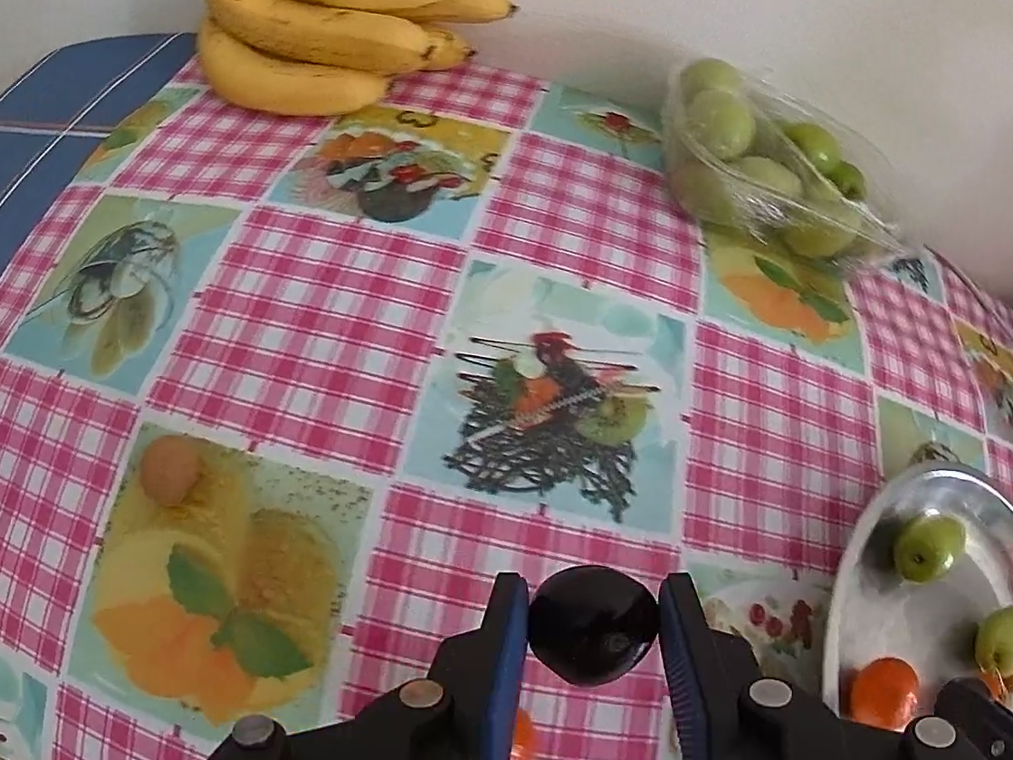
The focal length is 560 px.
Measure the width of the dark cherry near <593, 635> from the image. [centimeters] 2.8 cm
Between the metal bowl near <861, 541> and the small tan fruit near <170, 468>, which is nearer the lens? the small tan fruit
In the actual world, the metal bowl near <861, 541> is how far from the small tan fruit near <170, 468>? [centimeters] 28.8 cm
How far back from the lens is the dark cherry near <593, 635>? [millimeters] 113 mm
